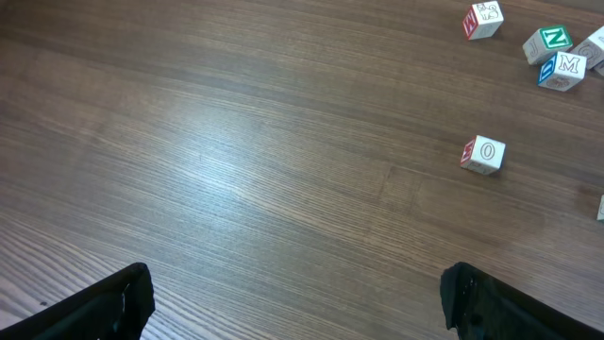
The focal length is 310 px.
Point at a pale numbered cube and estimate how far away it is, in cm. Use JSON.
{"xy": [562, 69], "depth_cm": 35.3}
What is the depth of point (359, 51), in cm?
41.1
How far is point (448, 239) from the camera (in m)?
0.34
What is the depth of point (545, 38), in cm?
36.5
